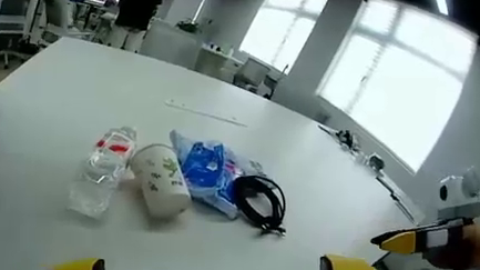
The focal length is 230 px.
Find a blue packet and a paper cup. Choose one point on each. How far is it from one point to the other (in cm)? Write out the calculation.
Blue packet: at (207, 172), depth ≈ 38.3 cm
Paper cup: at (160, 196), depth ≈ 27.1 cm
Offset across the image ≈ 5.8 cm
Depth offset = 38.3 − 27.1 = 11.2 cm
Straight-line distance = √(offset across the image² + depth offset²) = √(5.8² + 11.2²) = 12.6 cm
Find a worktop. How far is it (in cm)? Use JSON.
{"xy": [17, 226], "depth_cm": 17.6}
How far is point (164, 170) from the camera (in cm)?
28.5
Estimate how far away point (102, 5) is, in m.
2.557
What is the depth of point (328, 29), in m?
2.719
